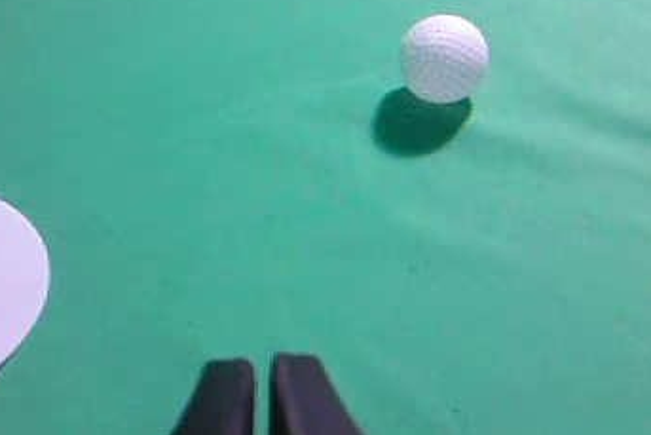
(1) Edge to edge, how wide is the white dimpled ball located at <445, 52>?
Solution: I'd estimate 1.5 in.
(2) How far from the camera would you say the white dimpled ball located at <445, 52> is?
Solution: Close to 15.9 in.
